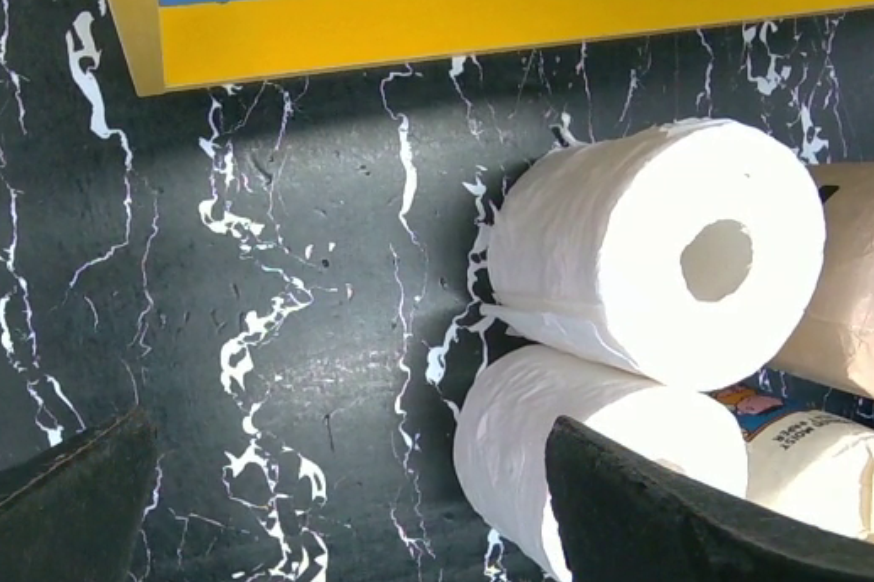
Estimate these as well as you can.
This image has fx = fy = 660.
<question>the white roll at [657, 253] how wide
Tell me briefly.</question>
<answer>139 mm wide.</answer>
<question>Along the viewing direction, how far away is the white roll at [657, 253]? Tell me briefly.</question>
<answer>Maybe 260 mm.</answer>
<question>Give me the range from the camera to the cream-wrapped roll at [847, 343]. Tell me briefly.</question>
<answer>About 290 mm.</answer>
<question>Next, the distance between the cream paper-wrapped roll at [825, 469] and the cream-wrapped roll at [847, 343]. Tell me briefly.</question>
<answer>About 57 mm apart.</answer>
